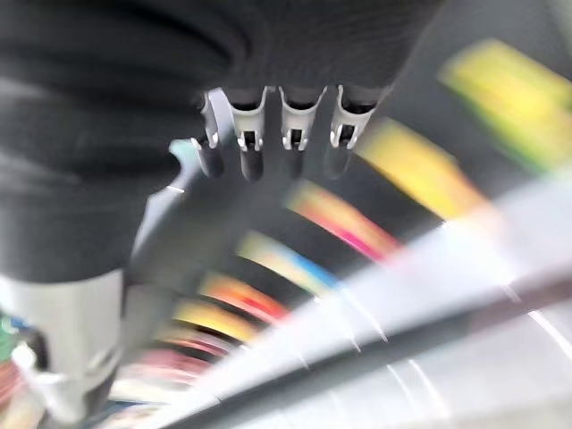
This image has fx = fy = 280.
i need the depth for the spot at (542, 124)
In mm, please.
267 mm

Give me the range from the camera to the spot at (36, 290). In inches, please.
3.7 in

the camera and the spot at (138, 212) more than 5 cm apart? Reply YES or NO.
YES

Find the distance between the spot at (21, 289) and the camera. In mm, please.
91 mm

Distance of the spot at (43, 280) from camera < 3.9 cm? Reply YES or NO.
NO

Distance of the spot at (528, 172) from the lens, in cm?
28.4 cm

